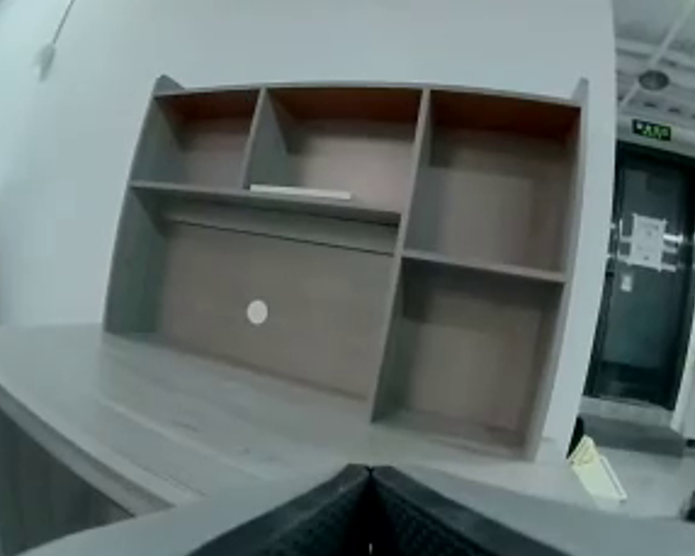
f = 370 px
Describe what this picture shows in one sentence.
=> An almost empty wooden shelving unit stands on a desk against a pale wall, with a dark door in the background at the right and dark gripper fingers at the bottom.
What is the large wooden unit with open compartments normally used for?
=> It is normally used for storing and displaying things such as books.
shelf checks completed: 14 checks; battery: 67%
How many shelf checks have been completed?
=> 14 shelf checks have been completed.
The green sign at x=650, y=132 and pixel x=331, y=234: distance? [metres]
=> approx. 2.88 m
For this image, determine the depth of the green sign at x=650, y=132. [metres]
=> approx. 2.15 m
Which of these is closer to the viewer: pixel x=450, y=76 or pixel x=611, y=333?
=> pixel x=450, y=76
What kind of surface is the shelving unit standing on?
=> A light grey wood-grain desktop
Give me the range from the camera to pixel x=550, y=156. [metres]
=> approx. 0.60 m
